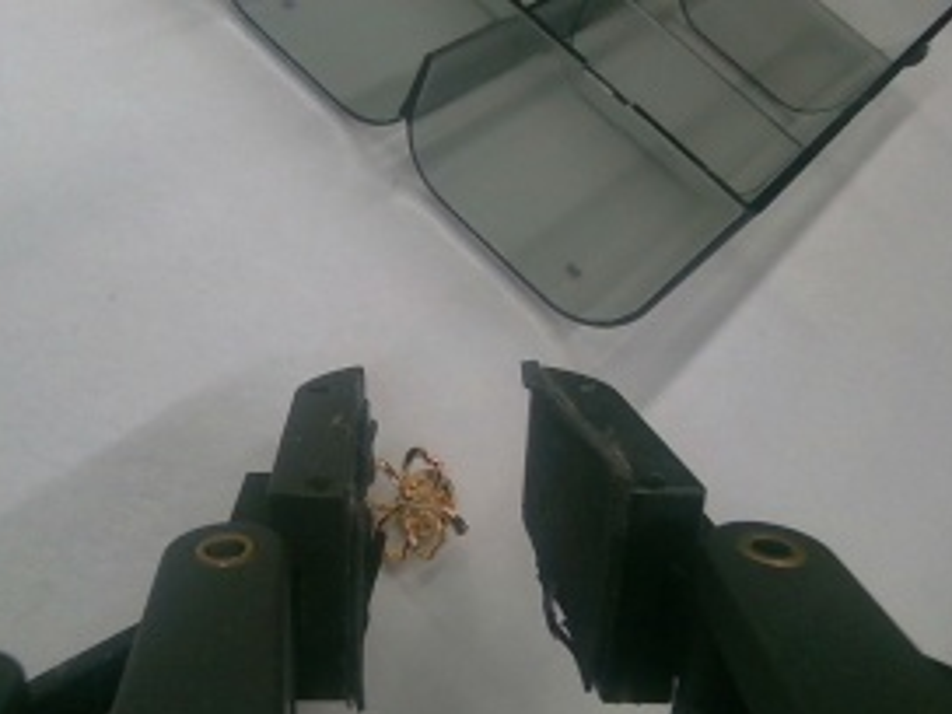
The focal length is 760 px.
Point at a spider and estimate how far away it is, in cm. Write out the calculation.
Location: (418, 512)
Edge pixels: (403, 470), (431, 557)
Apparent size = sqrt((431 - 403)**2 + (557 - 470)**2) = 91 px
Real size ~ 1.5 cm
Depth = focal length * real size / apparent size = 760 * 1.5 / 91 = 12.5 cm
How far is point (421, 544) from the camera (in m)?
0.122
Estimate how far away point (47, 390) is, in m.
0.117
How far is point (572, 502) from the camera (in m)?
0.087
